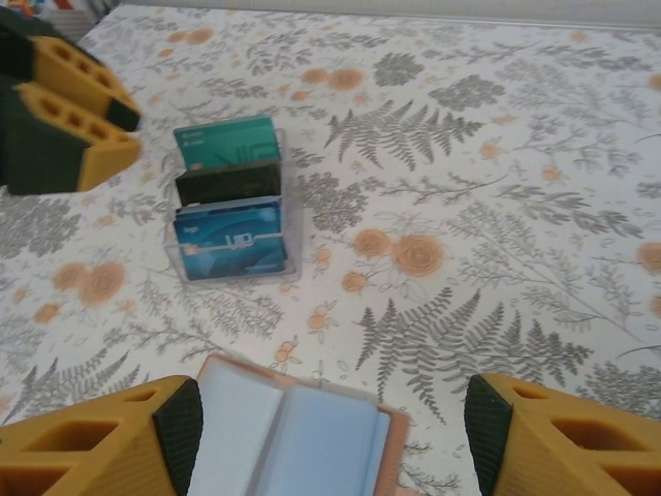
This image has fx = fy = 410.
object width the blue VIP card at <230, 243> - 57 millimeters.
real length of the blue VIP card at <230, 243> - 86 millimeters.
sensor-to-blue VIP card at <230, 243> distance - 337 millimeters.
